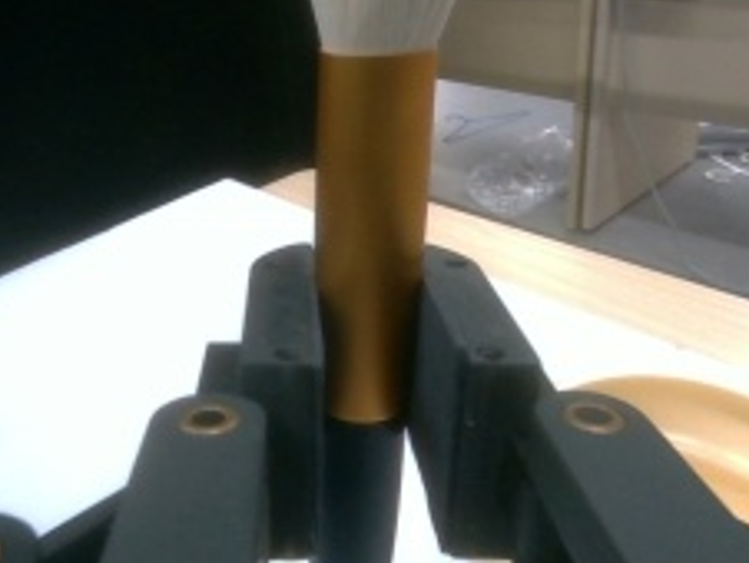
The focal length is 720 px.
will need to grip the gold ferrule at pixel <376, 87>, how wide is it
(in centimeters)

Around 1.4 cm, I'd say.

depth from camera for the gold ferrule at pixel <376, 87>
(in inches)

I'd say 3.4 in.

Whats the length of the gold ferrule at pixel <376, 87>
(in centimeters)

Around 4.7 cm long.

